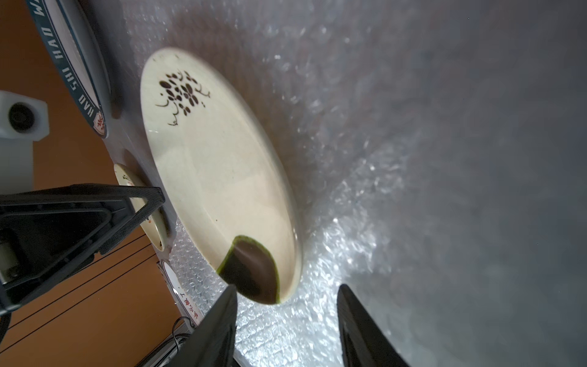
Prompt: In terms of depth, which comes first from the camera: the lettered-rim plate near <73, 63> or the spot at <492, 269>?
Response: spot at <492, 269>

Prompt: Is the spot at <232, 36> out past 20 centimeters from the camera?
Response: No.

Prompt: The spot at <327, 87> and the spot at <130, 171>: which one is nearer to the camera?
Response: spot at <327, 87>

Prompt: How far away does the spot at <114, 75> sit from the point where this was shot, in cm?
Response: 22.9

Prompt: Could you work out the distance between the lettered-rim plate near <73, 63> and the spot at <370, 162>, in cm?
Response: 43.1

Prompt: Tell me the distance between the camera and the spot at <384, 202>. Use cm.
Response: 8.0

Prompt: How far away from the viewer does the spot at <370, 162> sit, in cm?
Response: 7.8

Prompt: If you stretched a string from the spot at <114, 75> straight to the spot at <130, 171>, how long would it be, in cm?
Response: 15.5

